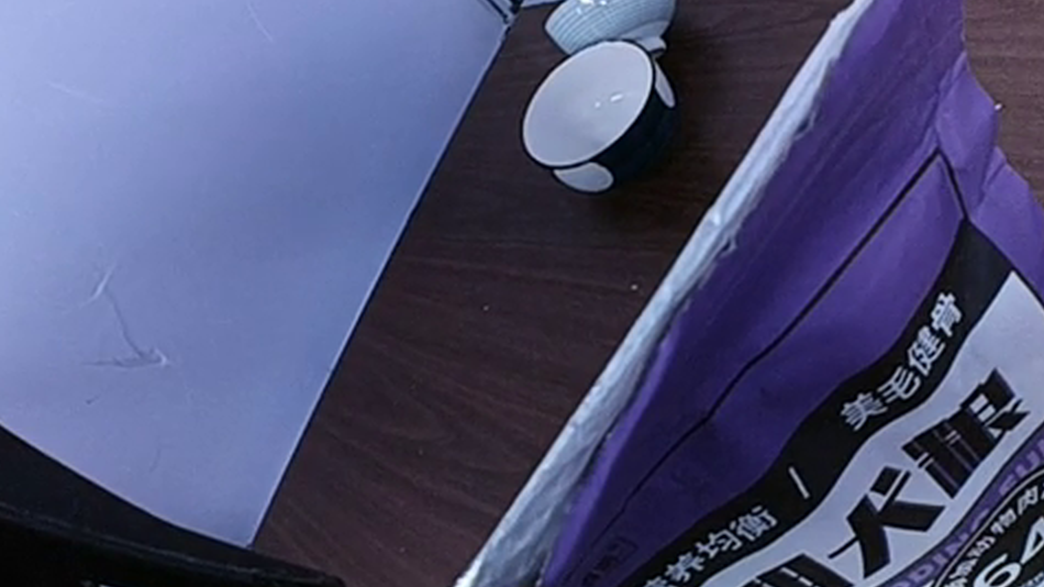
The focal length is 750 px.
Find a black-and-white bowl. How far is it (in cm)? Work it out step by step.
Pixel: (601, 119)
Edge pixels: (549, 170), (657, 62)
Size in the image = √((657 − 549)² + (170 − 62)²) = 153 px
Physical size ≈ 10.5 cm
Depth = focal length × physical size / size in the image = 750 × 10.5 / 153 = 51.5 cm
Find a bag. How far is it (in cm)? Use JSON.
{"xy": [812, 519], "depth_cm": 12.8}
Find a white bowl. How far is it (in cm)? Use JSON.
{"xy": [625, 5], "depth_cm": 54.0}
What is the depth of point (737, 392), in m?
0.110
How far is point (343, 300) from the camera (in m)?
0.718
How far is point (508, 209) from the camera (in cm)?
61.7
